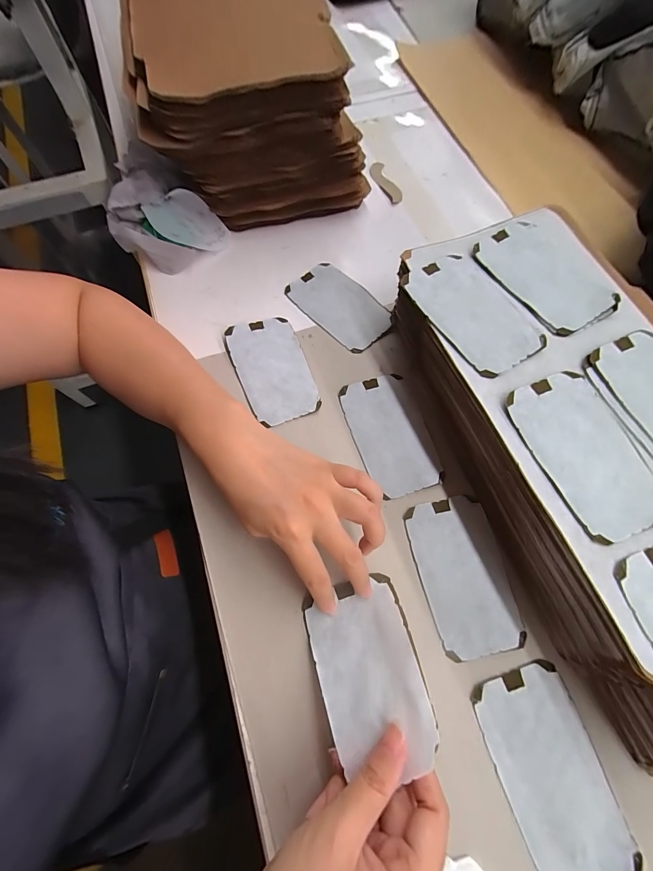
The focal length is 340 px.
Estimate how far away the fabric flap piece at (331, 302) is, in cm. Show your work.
Edges: (304, 274), (377, 340)
True size ~ 11.1 cm
Size in the image = sqrt((377 - 304)**2 + (340 - 274)**2) = 98 px
Depth = focal length * true size / size in the image = 340 * 11.1 / 98 = 38.5 cm
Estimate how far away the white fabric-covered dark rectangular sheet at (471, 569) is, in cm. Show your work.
Edges: (438, 502), (488, 655)
True size ~ 13.4 cm
Size in the image = sqrt((488 - 438)**2 + (655 - 502)**2) = 161 px
Depth = focal length * true size / size in the image = 340 * 13.4 / 161 = 28.3 cm
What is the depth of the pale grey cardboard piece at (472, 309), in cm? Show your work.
Edges: (411, 266), (513, 367)
True size ~ 12.3 cm
Size in the image = sqrt((513 - 411)**2 + (367 - 266)**2) = 144 px
Depth = focal length * true size / size in the image = 340 * 12.3 / 144 = 29.0 cm
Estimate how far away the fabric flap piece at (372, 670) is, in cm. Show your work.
Edges: (345, 597), (402, 784)
True size ~ 13.8 cm
Size in the image = sqrt((402 - 345)**2 + (784 - 597)**2) = 195 px
Depth = focal length * true size / size in the image = 340 * 13.8 / 195 = 24.1 cm
